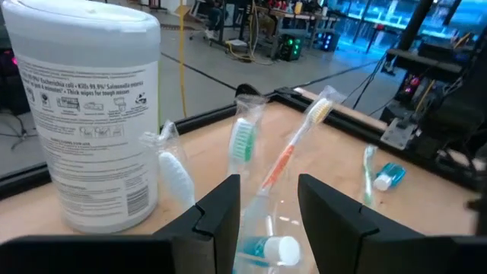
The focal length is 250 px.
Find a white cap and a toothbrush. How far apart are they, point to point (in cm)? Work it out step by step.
White cap: pixel (281, 247), depth ~ 19.6 cm
Toothbrush: pixel (242, 138), depth ~ 18.3 cm
Offset in the image plane ~ 9.3 cm
Depth offset = 19.6 - 18.3 = 1.3 cm
Total distance = sqrt(offset in the image plane**2 + depth offset**2) = sqrt(9.3**2 + 1.3**2) = 9.4 cm
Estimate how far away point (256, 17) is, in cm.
438.1
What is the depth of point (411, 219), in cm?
37.4
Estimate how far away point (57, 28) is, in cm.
15.8
